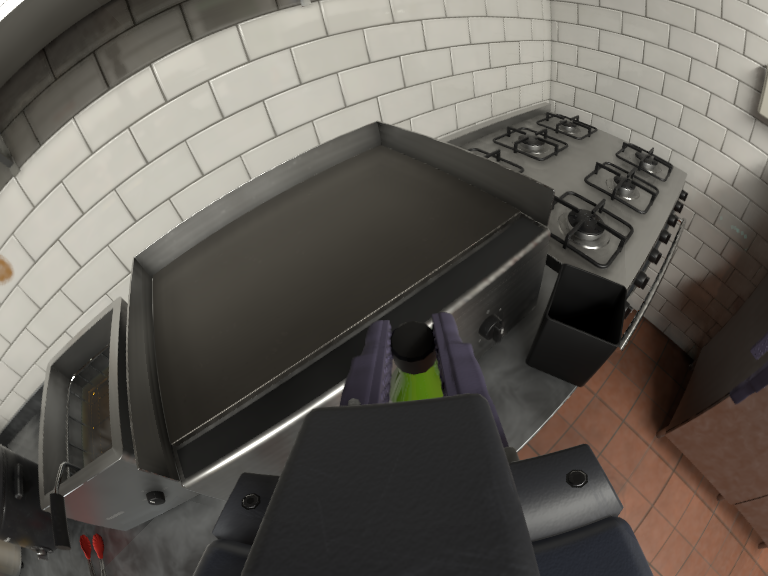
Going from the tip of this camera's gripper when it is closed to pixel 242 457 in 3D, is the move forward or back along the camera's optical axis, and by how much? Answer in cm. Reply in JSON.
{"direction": "forward", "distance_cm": 8.6}

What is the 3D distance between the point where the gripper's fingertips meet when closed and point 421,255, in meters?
0.209

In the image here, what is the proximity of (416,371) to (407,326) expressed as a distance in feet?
0.077

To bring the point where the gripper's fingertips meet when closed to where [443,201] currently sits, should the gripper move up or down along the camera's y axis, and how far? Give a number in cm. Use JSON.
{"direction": "up", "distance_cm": 14.8}

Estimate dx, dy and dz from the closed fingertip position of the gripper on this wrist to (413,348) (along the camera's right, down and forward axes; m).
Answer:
(-0.001, 0.006, -0.020)

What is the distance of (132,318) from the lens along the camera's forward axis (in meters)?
0.332

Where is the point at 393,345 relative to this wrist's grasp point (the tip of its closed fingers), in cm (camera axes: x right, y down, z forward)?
(-1.1, 0.5, -1.7)

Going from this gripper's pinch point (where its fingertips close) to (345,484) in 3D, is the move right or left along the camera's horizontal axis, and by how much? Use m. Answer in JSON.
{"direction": "left", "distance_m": 0.020}

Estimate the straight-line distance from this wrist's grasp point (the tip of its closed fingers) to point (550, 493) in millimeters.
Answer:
126

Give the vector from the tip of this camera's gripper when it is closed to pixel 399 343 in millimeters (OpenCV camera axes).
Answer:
(-8, 4, -16)

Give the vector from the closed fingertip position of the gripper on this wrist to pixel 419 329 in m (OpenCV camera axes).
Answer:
(0.002, -0.002, -0.013)

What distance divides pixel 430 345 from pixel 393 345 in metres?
0.018

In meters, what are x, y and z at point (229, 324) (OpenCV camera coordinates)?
(-0.191, 0.045, 0.347)

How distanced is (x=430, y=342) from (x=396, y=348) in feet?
0.055

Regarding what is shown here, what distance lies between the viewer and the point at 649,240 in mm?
559

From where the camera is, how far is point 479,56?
0.820 meters

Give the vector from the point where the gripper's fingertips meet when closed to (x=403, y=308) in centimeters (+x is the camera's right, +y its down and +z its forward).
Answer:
(0.6, -0.1, 16.4)

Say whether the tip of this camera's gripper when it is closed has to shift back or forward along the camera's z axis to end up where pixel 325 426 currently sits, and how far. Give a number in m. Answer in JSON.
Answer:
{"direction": "back", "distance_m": 0.122}

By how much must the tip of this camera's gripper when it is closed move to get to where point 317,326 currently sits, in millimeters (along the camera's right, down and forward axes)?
(-87, 18, 156)

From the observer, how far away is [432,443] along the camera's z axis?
0.038m
